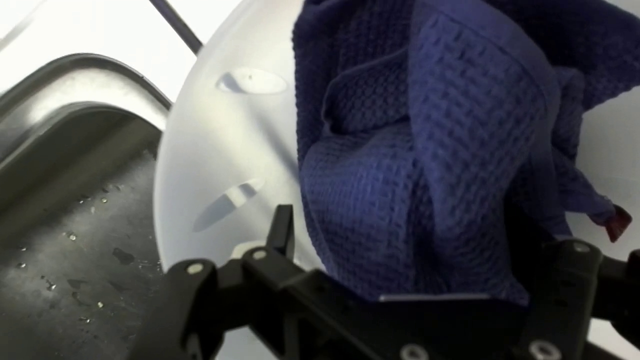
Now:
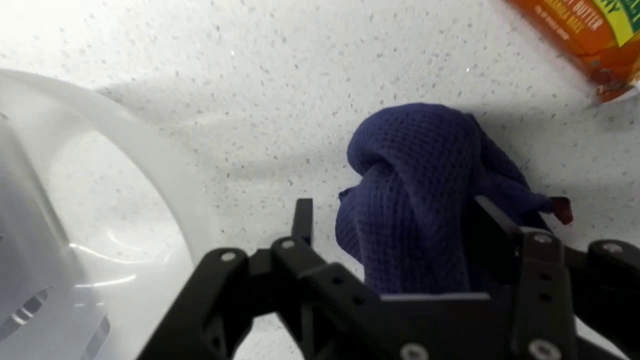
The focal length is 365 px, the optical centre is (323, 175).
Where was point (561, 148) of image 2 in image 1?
out of view
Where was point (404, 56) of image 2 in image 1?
out of view
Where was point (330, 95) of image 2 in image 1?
out of view
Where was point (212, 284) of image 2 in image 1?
on the gripper
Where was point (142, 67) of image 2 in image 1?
out of view
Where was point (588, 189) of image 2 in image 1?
out of view
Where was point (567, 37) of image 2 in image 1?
out of view
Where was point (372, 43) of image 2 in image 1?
out of view
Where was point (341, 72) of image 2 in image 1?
out of view
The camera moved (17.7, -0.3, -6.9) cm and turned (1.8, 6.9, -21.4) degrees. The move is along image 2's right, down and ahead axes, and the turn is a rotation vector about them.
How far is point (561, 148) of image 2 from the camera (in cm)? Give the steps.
Match in image 1: out of view, so can't triangulate
Estimated depth ≈ 22.9 cm
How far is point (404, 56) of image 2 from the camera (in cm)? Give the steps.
Match in image 1: out of view, so can't triangulate
Estimated depth ≈ 21.9 cm
